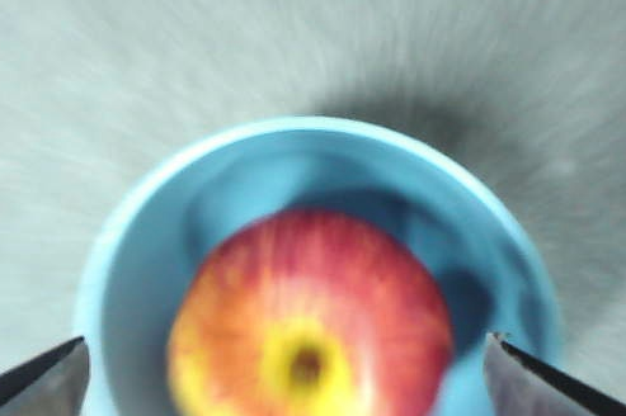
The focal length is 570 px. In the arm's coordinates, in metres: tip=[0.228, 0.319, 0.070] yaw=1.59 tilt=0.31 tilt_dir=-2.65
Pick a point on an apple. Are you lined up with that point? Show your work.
Apple: at (311, 348)
Where the gripper would land: (298, 342)
Offset right in the picture ≈ 0.004 m
Offset up in the picture ≈ -0.002 m
Picture right, in the arm's axes = (cos(yaw), sin(yaw)) = (cos(1.59), sin(1.59)) = (-0.019, 1.000)
Picture up, in the arm's axes = (-sin(yaw), cos(yaw)) = (-1.000, -0.019)
Move = offset right · picture right + offset up · picture up = 0.004 · (-0.019, 1.000) + (-0.002) · (-1.000, -0.019) = (0.002, 0.004) m
Target = tip + move = (0.228, 0.319) + (0.002, 0.004) = (0.230, 0.323) m
Distance to move = √(0.002² + 0.004²) = 0.004 m
Lined up (within 0.02 m)? 0.004 < 0.02, so yes
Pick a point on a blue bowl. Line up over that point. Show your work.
Blue bowl: at (246, 173)
Where the gripper would land: (298, 342)
Offset right in the picture ≈ -0.019 m
Offset up in the picture ≈ 0.042 m
Picture right, in the arm's axes = (cos(yaw), sin(yaw)) = (cos(1.59), sin(1.59)) = (-0.019, 1.000)
Picture up, in the arm's axes = (-sin(yaw), cos(yaw)) = (-1.000, -0.019)
Move = offset right · picture right + offset up · picture up = -0.019 · (-0.019, 1.000) + 0.042 · (-1.000, -0.019) = (-0.042, -0.020) m
Target = tip + move = (0.228, 0.319) + (-0.042, -0.020) = (0.186, 0.299) m
Distance to move = √((-0.042)² + (-0.020)²) = 0.047 m
Lined up before the move (within 0.02 m)? 0.047 ≥ 0.02, so no
